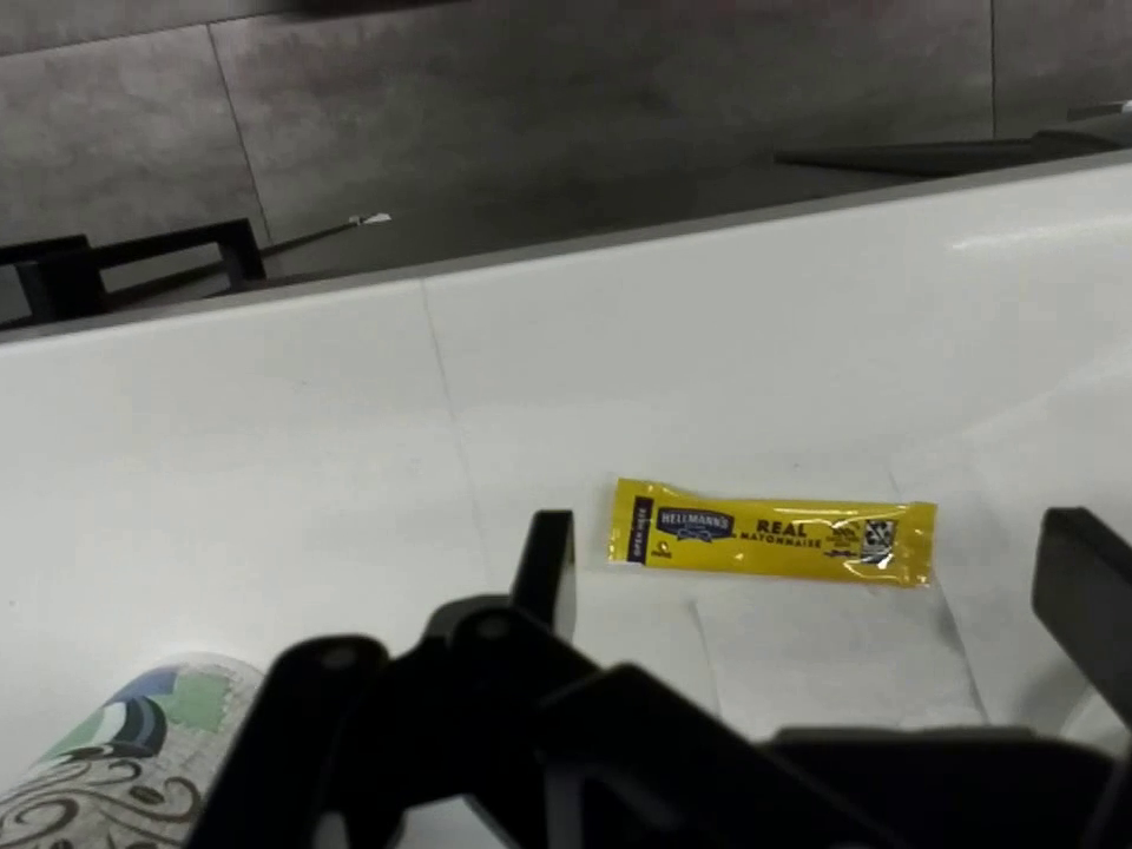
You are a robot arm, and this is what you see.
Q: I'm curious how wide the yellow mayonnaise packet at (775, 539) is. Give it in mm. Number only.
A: 26
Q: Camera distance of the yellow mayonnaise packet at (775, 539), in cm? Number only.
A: 28.8
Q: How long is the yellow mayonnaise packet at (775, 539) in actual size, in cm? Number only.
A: 11.1
